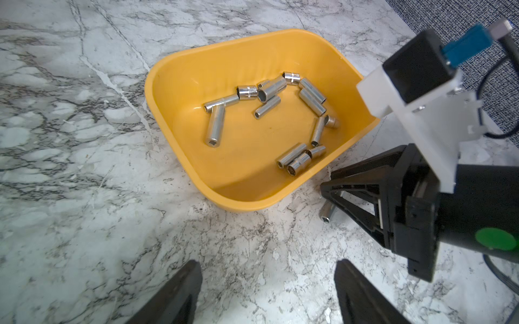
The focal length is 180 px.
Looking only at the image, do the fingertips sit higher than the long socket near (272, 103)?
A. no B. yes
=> A. no
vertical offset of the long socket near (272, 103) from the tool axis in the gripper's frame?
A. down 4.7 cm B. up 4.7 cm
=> B. up 4.7 cm
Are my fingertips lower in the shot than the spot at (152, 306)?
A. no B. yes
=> A. no
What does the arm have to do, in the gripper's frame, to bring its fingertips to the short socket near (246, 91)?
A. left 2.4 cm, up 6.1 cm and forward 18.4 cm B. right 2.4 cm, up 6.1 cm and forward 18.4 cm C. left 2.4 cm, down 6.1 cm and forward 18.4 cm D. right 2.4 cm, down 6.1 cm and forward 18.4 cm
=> A. left 2.4 cm, up 6.1 cm and forward 18.4 cm
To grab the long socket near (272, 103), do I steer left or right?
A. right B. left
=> A. right
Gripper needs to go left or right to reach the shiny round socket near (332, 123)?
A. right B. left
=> A. right
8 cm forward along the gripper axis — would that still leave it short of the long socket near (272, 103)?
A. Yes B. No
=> A. Yes
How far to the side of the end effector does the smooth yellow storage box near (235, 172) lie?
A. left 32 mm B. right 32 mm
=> A. left 32 mm
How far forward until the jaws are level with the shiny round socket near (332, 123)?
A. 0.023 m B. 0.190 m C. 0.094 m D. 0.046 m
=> B. 0.190 m
